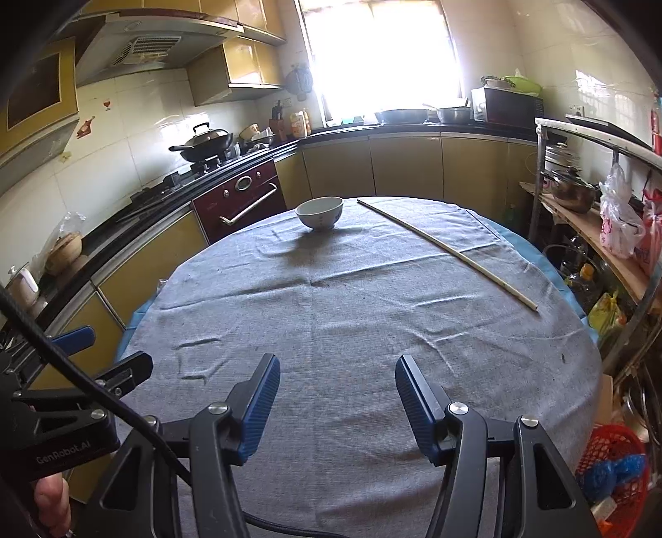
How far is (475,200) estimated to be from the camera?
1.294 meters

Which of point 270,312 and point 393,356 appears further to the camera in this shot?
point 270,312

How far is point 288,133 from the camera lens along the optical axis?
1745mm

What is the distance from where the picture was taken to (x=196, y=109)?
3.782ft

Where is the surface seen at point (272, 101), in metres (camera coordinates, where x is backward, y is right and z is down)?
(-1.627, -0.517, -1.579)

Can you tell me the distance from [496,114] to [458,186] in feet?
1.966

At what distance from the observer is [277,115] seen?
164.0 cm

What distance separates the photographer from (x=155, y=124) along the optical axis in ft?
2.969

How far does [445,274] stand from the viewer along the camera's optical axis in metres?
0.384

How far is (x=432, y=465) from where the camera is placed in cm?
17.8

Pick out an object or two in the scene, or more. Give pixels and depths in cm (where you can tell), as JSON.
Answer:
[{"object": "long thin pale stick", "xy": [461, 256], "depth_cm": 40.6}, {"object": "grey cloth", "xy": [351, 314], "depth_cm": 35.5}, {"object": "red basket", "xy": [613, 462]}, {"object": "white bowl", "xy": [320, 213], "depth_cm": 53.2}]

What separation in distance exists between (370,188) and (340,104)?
93.5 centimetres

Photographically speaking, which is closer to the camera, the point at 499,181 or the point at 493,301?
the point at 493,301

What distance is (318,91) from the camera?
157.4 centimetres

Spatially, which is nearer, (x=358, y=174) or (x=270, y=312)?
(x=270, y=312)

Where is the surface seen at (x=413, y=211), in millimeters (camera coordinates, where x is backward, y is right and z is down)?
(-594, 197, -202)

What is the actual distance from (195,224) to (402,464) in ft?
2.790

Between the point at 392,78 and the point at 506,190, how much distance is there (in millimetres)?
1215
